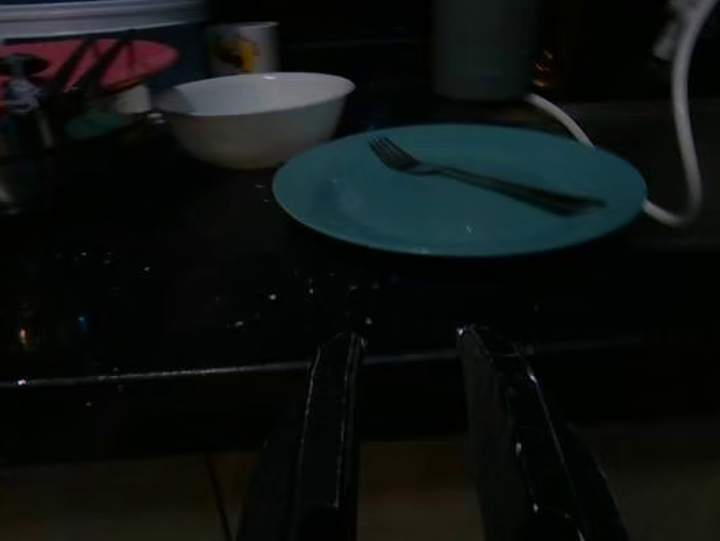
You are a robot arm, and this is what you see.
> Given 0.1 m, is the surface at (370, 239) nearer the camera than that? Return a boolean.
False
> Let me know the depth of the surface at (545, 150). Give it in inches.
Around 15.4 in.
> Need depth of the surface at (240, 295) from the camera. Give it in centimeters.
The depth is 27.2 cm.
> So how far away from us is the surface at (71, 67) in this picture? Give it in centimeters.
Somewhere near 35.5 cm.
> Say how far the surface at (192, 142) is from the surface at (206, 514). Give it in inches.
Close to 10.2 in.
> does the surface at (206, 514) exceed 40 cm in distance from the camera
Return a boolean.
False
